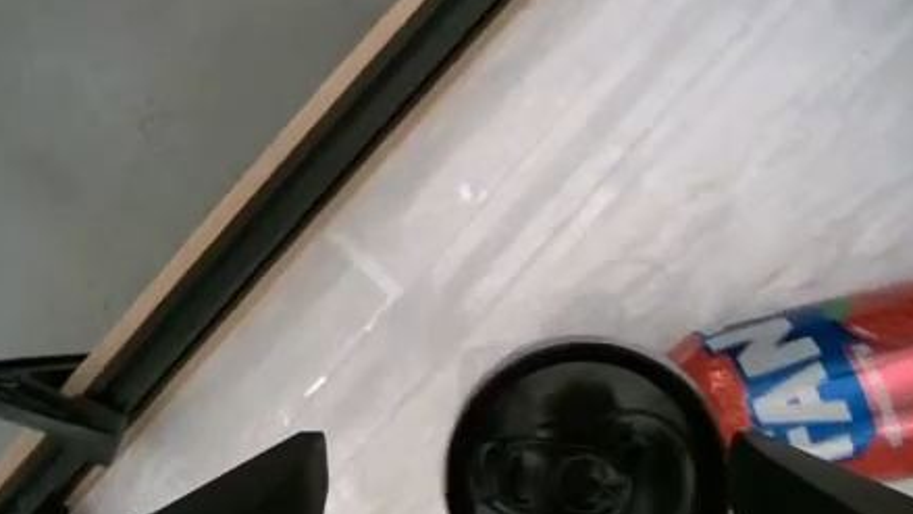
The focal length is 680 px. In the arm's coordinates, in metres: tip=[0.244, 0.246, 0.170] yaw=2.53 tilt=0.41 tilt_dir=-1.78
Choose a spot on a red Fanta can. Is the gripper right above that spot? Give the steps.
Red Fanta can: pixel (911, 369)
Going straight down, the gripper lands at: (531, 441)
Error right in the picture ≈ 0.111 m
Error up in the picture ≈ 0.013 m
Picture right, in the arm's axes = (cos(yaw), sin(yaw)) = (cos(2.53), sin(2.53)) = (-0.819, 0.574)
Picture up, in the arm's axes = (-sin(yaw), cos(yaw)) = (-0.574, -0.819)
Move = error right · picture right + error up · picture up = 0.111 · (-0.819, 0.574) + 0.013 · (-0.574, -0.819) = (-0.098, 0.053) m
Goal = tip + move = (0.244, 0.246) + (-0.098, 0.053) = (0.146, 0.299) m
Distance to move = √((-0.098)² + 0.053²) = 0.111 m
Lined up (within 0.02 m)? 0.111 ≥ 0.02, so no
